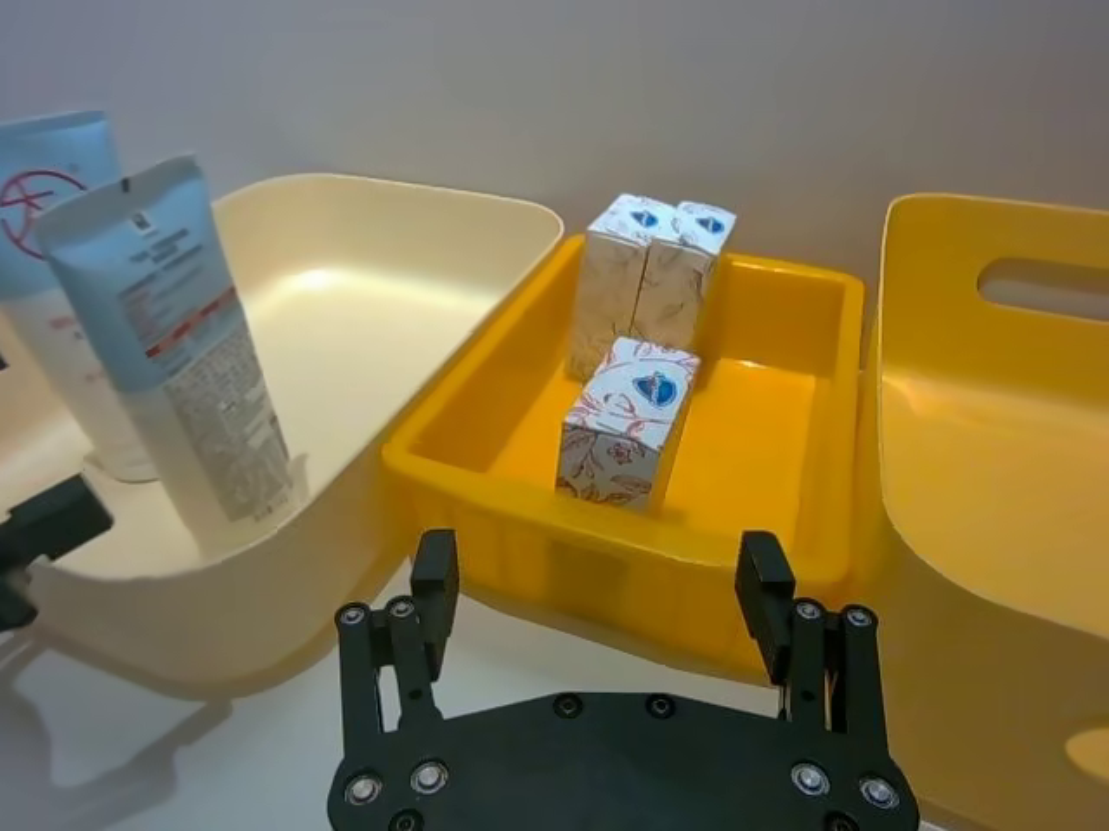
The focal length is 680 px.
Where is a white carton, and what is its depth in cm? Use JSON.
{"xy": [621, 428], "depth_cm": 23.0}
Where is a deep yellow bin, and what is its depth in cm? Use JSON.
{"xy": [983, 419], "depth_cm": 40.0}
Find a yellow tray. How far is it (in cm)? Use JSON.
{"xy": [768, 440], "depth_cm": 38.5}
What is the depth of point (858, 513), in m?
0.23
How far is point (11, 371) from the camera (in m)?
0.36
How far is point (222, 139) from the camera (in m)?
0.53
